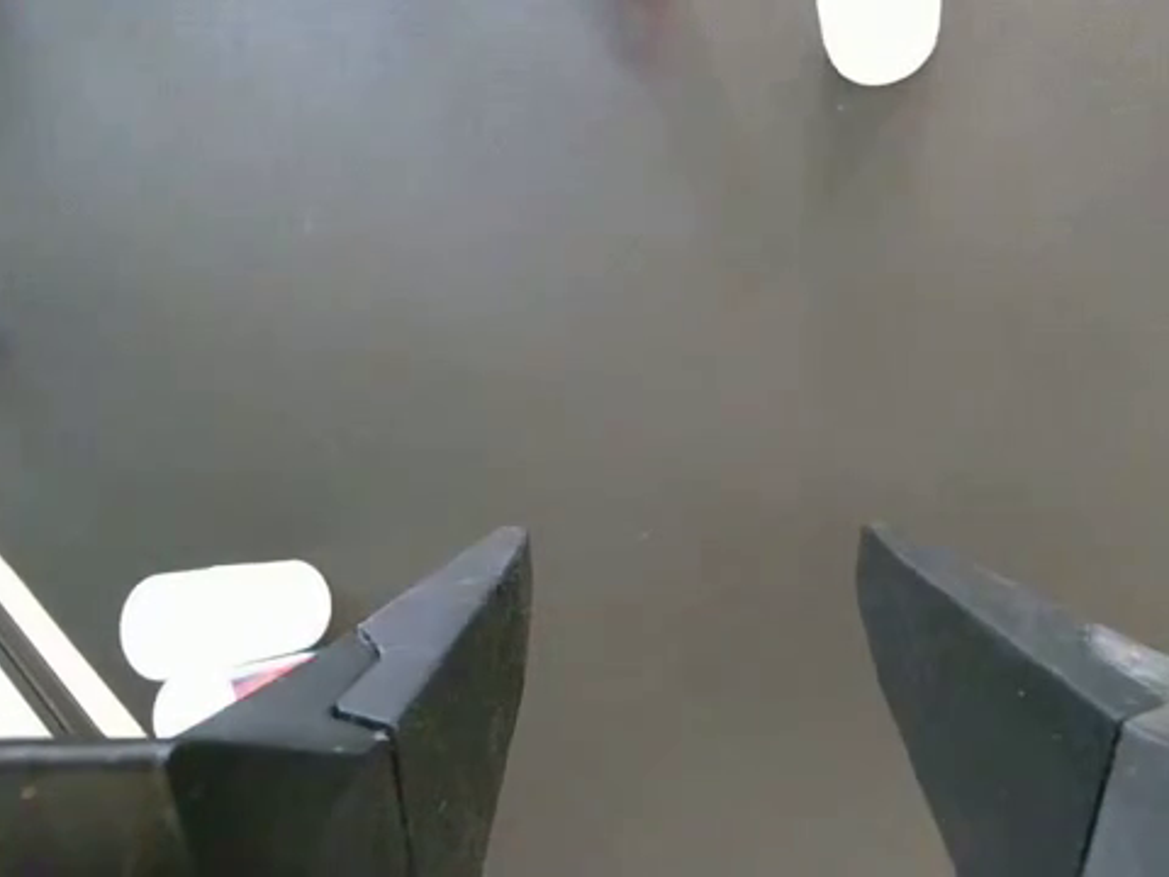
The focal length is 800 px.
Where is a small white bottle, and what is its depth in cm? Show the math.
Pixel: (873, 49)
Endpoints: (824, 42), (936, 42)
Size in pixels = 936 - 824 = 112 px
Physical size ≈ 3.3 cm
Depth = focal length * physical size / size in pixels = 800 * 3.3 / 112 = 23.6 cm
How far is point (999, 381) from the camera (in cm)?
22.6
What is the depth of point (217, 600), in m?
0.254
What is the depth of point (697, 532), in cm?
25.1
